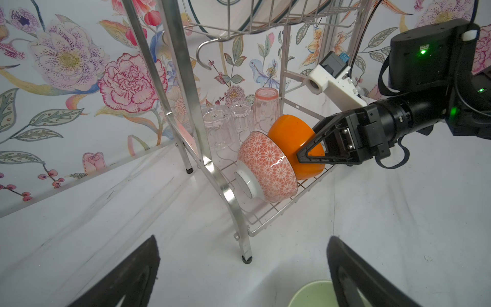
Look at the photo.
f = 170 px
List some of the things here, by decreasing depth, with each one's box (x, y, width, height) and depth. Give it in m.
1. clear glass mug: [252, 88, 28, 46]; 0.415 m
2. red patterned bowl: [236, 131, 61, 72]; 0.235 m

